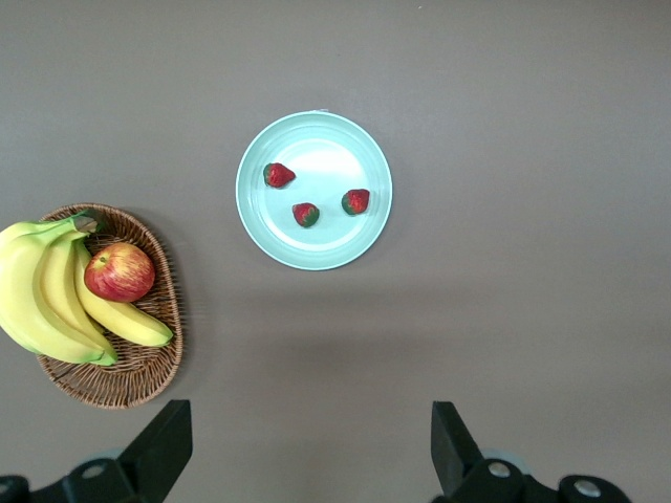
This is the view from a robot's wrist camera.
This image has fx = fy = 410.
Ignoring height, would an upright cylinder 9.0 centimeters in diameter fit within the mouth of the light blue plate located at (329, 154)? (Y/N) Y.
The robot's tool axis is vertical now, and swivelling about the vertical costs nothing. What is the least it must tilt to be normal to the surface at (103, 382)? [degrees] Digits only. 31
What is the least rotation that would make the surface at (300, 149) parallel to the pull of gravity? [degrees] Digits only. 87
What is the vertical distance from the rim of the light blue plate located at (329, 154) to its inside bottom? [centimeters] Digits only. 1.6
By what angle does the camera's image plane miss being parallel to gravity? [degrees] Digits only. 83
